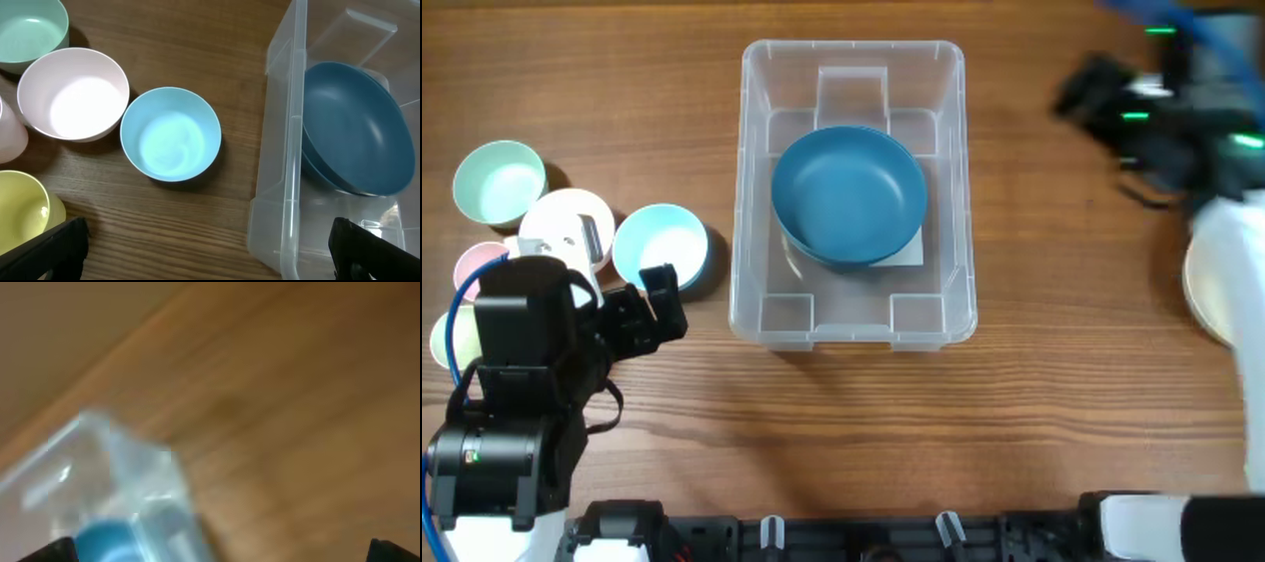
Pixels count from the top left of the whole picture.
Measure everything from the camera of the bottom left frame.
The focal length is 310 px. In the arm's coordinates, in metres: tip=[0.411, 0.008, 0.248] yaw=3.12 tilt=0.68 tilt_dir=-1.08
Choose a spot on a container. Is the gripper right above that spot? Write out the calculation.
Container: at (69, 488)
Spot straight below the gripper: (320, 505)
Offset right in the picture ≈ -0.295 m
Offset up in the picture ≈ 0.017 m
Picture right, in the arm's axes = (cos(yaw), sin(yaw)) = (cos(3.12), sin(3.12)) = (-1.000, 0.022)
Picture up, in the arm's axes = (-sin(yaw), cos(yaw)) = (-0.022, -1.000)
Move = offset right · picture right + offset up · picture up = -0.295 · (-1.000, 0.022) + 0.017 · (-0.022, -1.000) = (0.295, -0.023) m
Target = tip + move = (0.411, 0.008) + (0.295, -0.023) = (0.706, -0.015) m
Length of the move = √(0.295² + (-0.023)²) = 0.296 m
Lined up (within 0.02 m)? 0.296 ≥ 0.02, so no
